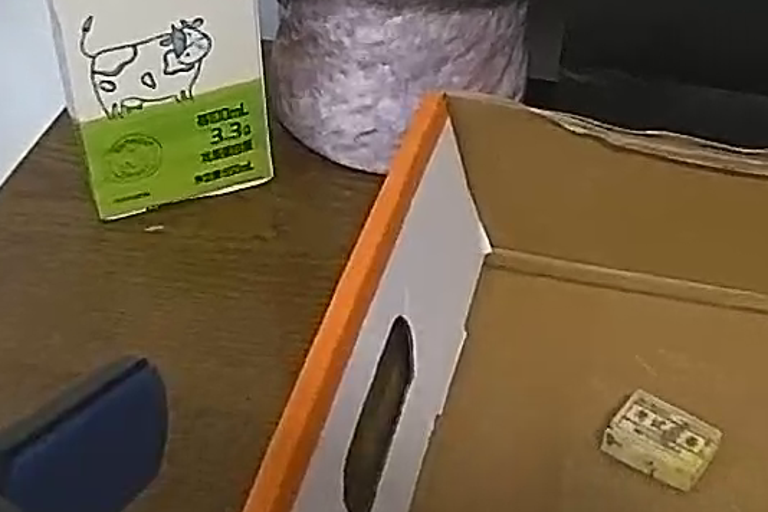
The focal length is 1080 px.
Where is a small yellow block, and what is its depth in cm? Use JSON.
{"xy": [646, 436], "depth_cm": 31.7}
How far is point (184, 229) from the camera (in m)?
0.394
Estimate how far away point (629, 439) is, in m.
0.317
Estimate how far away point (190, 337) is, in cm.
34.9
